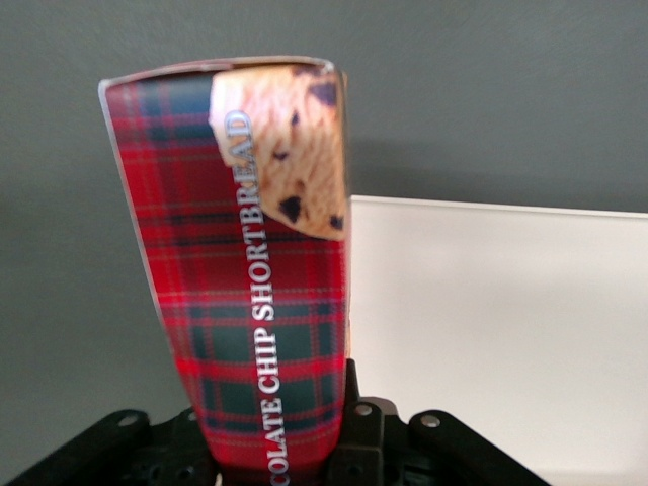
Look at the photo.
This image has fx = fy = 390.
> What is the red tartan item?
It is a box of chocolate chip shortbread.
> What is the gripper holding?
The shortbread box is between the gripper's black fingers.
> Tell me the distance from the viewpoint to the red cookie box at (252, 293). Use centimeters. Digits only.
7.2
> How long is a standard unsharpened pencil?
A standard unsharpened pencil is about 19 centimeters long.
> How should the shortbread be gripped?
Gently, to avoid crushing it.
